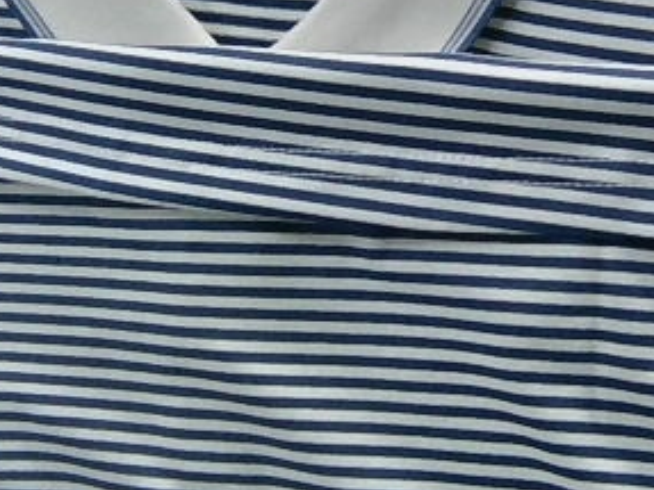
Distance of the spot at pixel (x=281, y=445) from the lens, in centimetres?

31.1 cm.

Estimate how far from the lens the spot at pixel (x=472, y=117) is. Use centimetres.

28.4 cm.

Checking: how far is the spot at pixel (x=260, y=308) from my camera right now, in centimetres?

31.1 cm.

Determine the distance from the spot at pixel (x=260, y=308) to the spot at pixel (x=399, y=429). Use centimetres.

5.4 cm.

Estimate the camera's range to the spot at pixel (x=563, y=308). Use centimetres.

28.2 cm.

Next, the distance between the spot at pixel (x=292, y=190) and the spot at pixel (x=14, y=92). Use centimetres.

9.3 cm.

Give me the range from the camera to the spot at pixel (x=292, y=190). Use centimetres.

30.1 cm.

